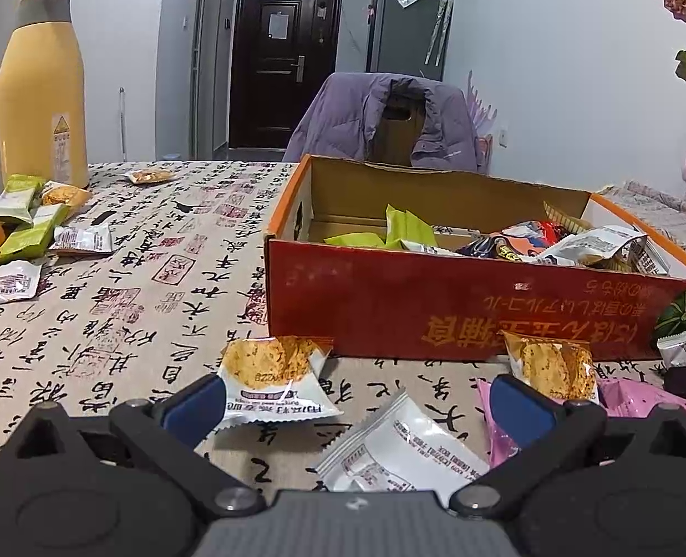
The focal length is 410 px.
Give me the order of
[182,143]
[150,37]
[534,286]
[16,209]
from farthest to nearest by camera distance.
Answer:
[182,143] > [150,37] > [16,209] > [534,286]

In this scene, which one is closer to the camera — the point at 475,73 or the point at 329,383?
the point at 329,383

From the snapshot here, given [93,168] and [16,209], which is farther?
[93,168]

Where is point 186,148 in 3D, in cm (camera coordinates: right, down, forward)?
(-129.5, -106.4, 313.8)

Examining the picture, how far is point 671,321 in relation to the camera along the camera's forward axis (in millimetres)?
222

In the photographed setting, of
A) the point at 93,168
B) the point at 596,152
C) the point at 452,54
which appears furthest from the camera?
the point at 452,54

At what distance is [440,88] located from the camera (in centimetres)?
113.2

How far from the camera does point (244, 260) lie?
33.5 centimetres

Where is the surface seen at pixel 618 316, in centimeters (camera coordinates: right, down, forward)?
(17.3, 2.4, 21.9)

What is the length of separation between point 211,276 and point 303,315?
118 millimetres

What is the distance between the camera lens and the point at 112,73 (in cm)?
214.5

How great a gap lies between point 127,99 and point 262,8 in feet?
8.02

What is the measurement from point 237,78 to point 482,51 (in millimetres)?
3058

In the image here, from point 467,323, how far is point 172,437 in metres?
0.18

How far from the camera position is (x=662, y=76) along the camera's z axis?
30.41 inches

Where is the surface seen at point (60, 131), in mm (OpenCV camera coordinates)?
(-369, -189, 423)

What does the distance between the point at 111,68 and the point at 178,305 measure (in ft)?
8.86

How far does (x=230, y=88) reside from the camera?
418.3 cm

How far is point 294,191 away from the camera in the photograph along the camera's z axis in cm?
28.3

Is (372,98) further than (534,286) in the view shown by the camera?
Yes

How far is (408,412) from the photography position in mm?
173

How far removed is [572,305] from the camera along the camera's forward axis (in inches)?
8.44

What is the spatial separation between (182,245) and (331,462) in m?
0.26
